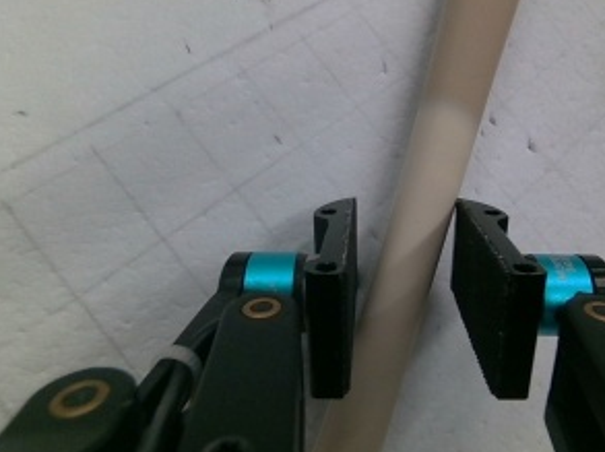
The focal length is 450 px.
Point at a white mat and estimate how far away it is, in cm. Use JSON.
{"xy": [112, 126], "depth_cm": 10.1}
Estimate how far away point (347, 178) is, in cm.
11.4
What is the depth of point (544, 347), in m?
0.103
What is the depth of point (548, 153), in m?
0.135
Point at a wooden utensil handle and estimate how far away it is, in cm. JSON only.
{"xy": [432, 178], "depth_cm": 9.6}
